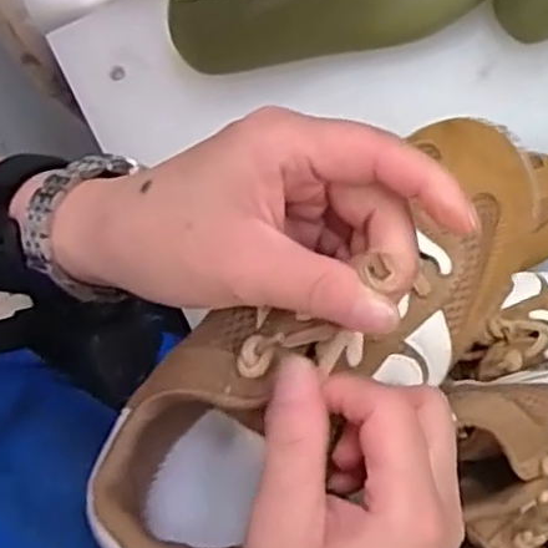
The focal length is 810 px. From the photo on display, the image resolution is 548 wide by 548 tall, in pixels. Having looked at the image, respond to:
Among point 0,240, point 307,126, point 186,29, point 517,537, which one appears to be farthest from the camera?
point 186,29

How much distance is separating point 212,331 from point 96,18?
32.6 centimetres

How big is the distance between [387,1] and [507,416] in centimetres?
27.7

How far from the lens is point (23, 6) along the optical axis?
0.56 meters

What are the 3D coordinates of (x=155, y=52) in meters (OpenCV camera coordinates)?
(-0.079, -0.148, 0.540)

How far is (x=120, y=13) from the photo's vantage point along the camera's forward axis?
54.4cm

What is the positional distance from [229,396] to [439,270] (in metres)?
0.09

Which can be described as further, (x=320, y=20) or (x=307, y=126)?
(x=320, y=20)

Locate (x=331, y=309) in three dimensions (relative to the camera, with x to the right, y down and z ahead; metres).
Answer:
(0.018, 0.011, 0.251)

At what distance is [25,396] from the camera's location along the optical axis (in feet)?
1.23

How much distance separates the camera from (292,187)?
258 millimetres

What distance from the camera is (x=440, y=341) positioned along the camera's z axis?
309 millimetres

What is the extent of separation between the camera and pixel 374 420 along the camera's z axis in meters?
0.26

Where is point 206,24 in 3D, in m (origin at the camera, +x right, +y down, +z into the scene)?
(-0.041, -0.153, 0.490)

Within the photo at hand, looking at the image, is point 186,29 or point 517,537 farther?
point 186,29

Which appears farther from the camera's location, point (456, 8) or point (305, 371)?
point (456, 8)

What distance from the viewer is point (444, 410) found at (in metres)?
0.28

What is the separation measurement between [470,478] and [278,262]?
0.791 feet

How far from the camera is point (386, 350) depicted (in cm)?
30.2

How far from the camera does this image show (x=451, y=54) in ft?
1.76

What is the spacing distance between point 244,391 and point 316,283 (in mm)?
61

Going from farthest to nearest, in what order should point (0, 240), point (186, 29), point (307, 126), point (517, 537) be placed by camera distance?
1. point (186, 29)
2. point (517, 537)
3. point (0, 240)
4. point (307, 126)

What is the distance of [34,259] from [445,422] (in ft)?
0.51
